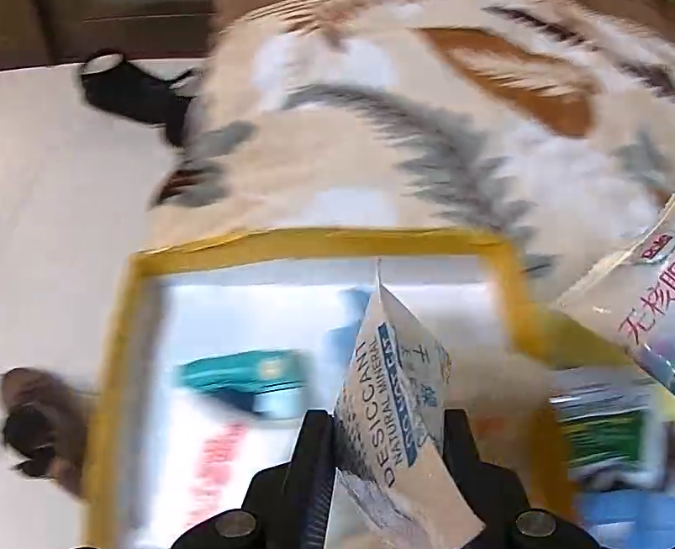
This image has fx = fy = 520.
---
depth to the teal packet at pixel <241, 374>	22.5cm.
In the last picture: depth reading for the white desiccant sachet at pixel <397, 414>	9.2cm.
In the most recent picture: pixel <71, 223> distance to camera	82.8cm.
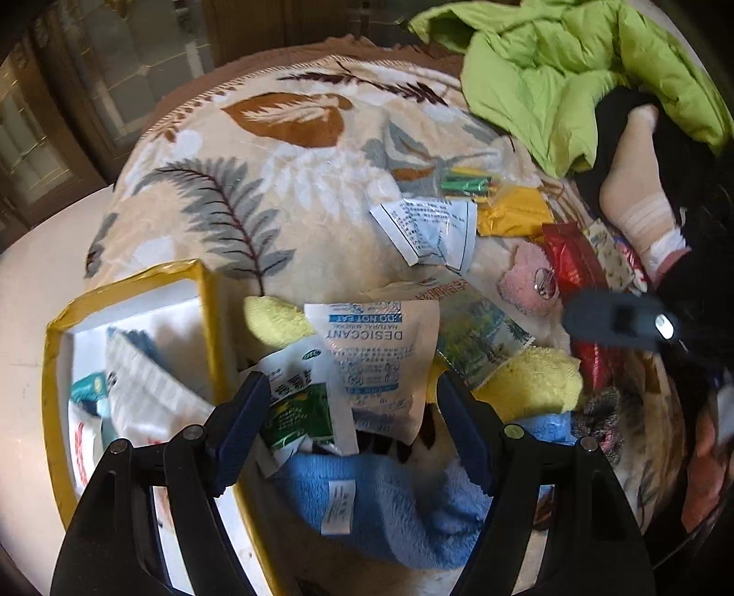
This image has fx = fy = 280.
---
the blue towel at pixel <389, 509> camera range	10.6cm.
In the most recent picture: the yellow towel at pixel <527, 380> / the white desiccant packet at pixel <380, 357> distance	8.1cm.
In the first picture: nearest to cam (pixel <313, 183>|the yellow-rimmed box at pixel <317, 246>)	The yellow-rimmed box at pixel <317, 246>.
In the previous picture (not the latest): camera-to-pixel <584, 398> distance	23.1cm.
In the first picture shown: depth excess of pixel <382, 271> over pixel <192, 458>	4.9cm.
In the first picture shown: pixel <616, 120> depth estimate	34.4cm.
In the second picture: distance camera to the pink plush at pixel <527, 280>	17.8cm.
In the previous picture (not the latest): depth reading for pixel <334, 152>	32.4cm.
